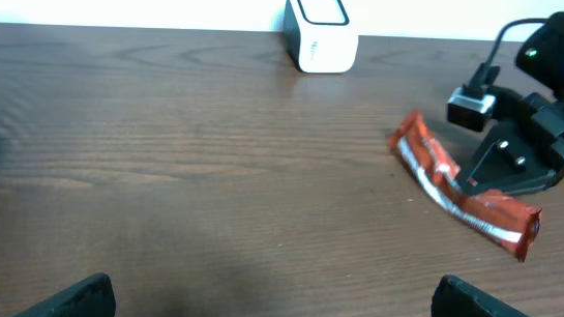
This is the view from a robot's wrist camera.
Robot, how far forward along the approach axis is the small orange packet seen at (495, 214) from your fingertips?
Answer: Approx. 18.2 centimeters.
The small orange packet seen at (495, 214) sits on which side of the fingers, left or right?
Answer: Right.
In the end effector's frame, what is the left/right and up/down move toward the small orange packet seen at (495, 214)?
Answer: 20.1 centimeters right, 9.1 centimeters down.
